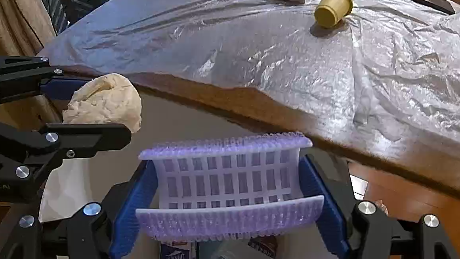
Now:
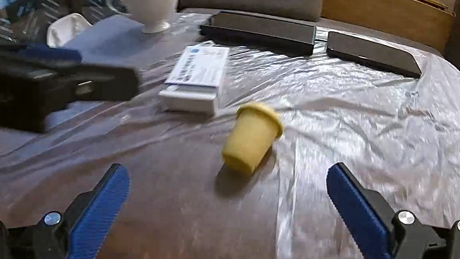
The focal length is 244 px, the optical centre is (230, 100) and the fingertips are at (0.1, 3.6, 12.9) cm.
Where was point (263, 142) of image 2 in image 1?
[343, 8]
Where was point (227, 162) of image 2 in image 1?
[318, 20]
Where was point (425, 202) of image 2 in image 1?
[453, 67]
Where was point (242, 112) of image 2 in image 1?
out of view
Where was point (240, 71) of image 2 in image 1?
out of view
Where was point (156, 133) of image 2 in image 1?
[264, 8]
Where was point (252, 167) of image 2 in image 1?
[335, 20]
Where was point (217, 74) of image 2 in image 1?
out of view
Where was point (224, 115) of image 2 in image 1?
[311, 4]
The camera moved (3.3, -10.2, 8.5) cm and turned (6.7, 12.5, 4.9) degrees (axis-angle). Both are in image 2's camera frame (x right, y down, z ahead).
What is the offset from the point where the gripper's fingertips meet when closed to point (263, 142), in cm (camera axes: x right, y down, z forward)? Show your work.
Match in image 1: (343, 8)
Lens distortion: too large to triangulate
Depth ≈ 15.7 cm
Right of the camera = (x - centre x) × depth / focal length = (263 - 230) × 15.7 / 244 = 2.1 cm
Down from the camera = (y - centre y) × depth / focal length = (142 - 100) × 15.7 / 244 = 2.7 cm
From the fingertips = (right, down, depth) - fingertips = (2.1, 2.7, 15.7) - (0.1, 3.6, 12.9) = (2.0, -0.9, 2.8) cm
Between the fingers? no
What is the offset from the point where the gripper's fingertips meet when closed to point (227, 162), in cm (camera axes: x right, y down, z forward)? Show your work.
Match in image 1: (318, 20)
Lens distortion: too large to triangulate
Depth ≈ 15.8 cm
Right of the camera = (x - centre x) × depth / focal length = (227 - 230) × 15.8 / 244 = -0.2 cm
Down from the camera = (y - centre y) × depth / focal length = (162 - 100) × 15.8 / 244 = 4.0 cm
From the fingertips = (right, down, depth) - fingertips = (-0.2, 4.0, 15.8) - (0.1, 3.6, 12.9) = (-0.3, 0.4, 2.9) cm
Between the fingers? no
